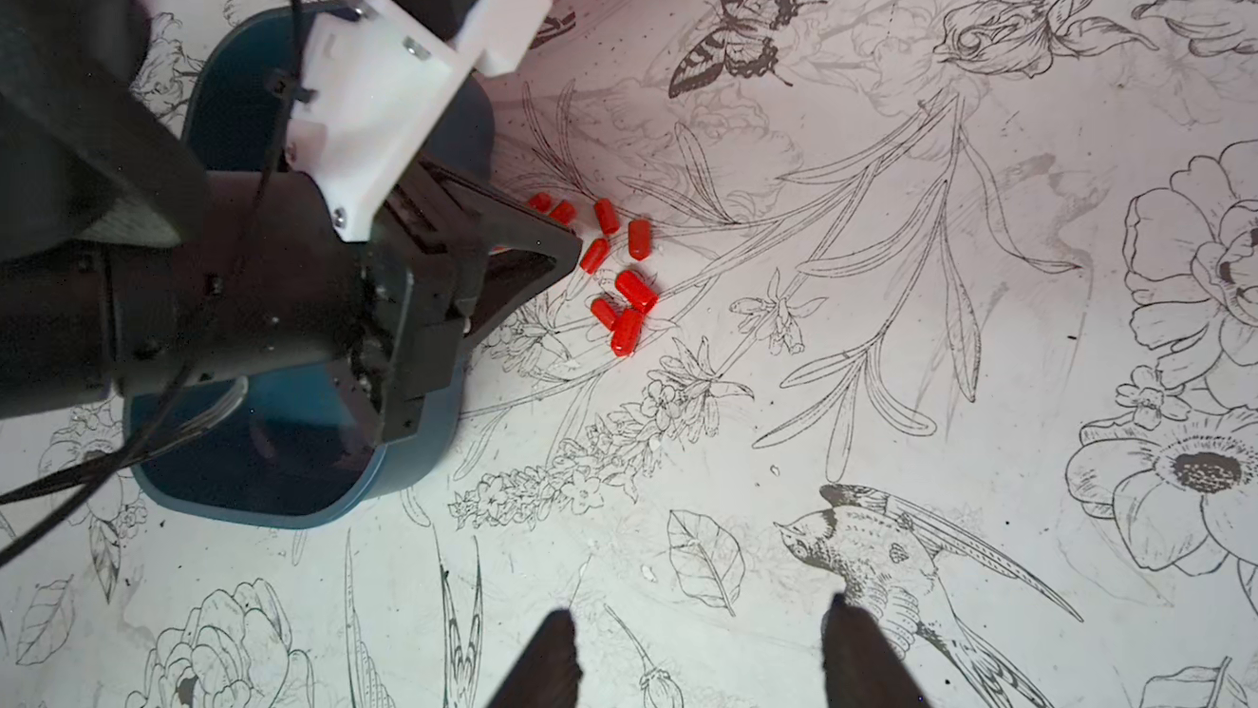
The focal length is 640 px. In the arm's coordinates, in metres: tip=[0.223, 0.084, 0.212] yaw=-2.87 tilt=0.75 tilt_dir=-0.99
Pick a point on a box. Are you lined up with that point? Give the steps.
Box: pixel (281, 463)
Where the gripper would land if it went straight down: (831, 517)
Offset right in the picture: about -0.301 m
Offset up in the picture: about 0.018 m
Picture right, in the arm's axes = (cos(yaw), sin(yaw)) = (cos(-2.87), sin(-2.87)) = (-0.963, -0.268)
Picture up, in the arm's axes = (-sin(yaw), cos(yaw)) = (0.268, -0.963)
Move = offset right * picture right + offset up * picture up = -0.301 * (-0.963, -0.268) + 0.018 * (0.268, -0.963) = (0.295, 0.063) m
Goal = tip + move = (0.223, 0.084) + (0.295, 0.063) = (0.518, 0.147) m
Length of the move = sqrt(0.295^2 + 0.063^2) = 0.302 m
Lined up (within 0.02 m)? 0.302 >= 0.02, so no
